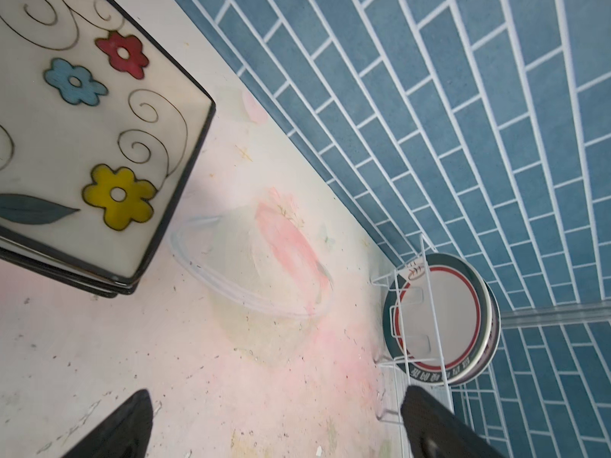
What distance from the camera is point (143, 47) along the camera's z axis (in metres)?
0.240

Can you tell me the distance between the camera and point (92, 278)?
15.1 cm

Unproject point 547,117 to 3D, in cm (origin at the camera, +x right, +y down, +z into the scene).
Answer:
(33.2, -14.3, 40.6)

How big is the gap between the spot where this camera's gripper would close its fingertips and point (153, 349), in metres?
0.159

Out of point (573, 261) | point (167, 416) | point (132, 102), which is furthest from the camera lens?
point (573, 261)

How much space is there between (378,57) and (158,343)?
417mm

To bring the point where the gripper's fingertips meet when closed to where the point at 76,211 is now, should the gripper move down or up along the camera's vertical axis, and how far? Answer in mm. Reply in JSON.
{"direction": "up", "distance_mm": 67}

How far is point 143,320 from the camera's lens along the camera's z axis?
196 mm

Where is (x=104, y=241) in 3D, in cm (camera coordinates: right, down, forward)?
(-13.8, 0.8, 16.1)

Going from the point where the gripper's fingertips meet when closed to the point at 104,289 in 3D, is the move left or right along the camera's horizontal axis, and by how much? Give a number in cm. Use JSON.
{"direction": "left", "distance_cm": 12.4}

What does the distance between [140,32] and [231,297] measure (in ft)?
0.851

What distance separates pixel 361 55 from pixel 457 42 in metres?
0.115

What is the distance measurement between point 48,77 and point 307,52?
310 mm

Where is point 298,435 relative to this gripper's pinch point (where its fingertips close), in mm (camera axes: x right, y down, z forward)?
(1, 165, 189)

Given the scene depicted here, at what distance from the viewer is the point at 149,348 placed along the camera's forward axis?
0.192 metres

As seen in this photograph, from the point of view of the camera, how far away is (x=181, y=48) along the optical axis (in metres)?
0.321

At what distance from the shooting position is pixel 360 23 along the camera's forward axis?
0.353 metres

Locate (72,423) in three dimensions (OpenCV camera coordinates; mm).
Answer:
(-152, 119, 144)

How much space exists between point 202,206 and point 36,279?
0.149 metres

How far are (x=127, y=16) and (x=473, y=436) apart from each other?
1.183ft

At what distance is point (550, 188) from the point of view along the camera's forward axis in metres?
0.482

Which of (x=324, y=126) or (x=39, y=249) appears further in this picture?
(x=324, y=126)

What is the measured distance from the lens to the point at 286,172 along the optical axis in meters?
0.417

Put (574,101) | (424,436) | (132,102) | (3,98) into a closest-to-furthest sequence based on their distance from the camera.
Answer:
(424,436)
(3,98)
(132,102)
(574,101)

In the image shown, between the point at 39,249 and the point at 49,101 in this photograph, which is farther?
the point at 49,101

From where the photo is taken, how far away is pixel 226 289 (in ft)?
0.871

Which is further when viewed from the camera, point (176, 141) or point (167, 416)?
point (176, 141)
